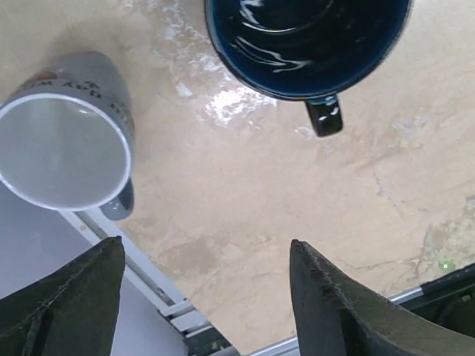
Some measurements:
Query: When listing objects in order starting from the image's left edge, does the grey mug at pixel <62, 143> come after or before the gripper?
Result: before
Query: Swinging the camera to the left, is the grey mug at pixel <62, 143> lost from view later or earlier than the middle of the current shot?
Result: later
